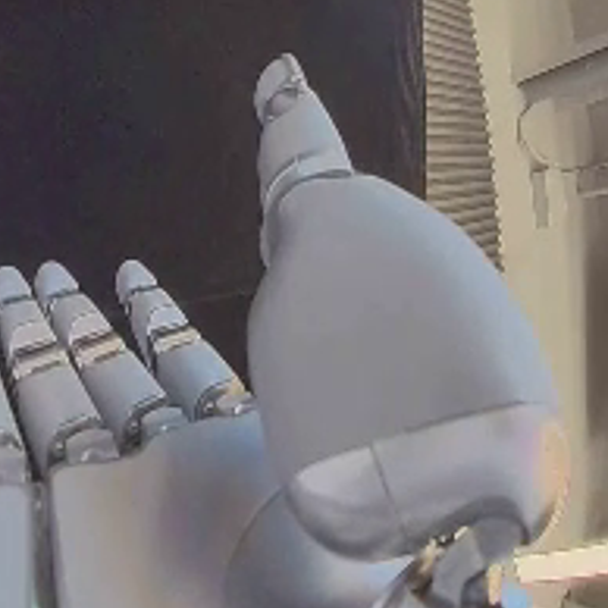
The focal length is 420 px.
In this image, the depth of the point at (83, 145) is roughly 696mm.
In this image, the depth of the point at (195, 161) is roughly 823mm.
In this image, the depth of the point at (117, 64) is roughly 697mm.
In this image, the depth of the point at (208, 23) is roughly 781mm.
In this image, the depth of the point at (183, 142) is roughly 802mm.
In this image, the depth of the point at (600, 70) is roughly 1606mm.
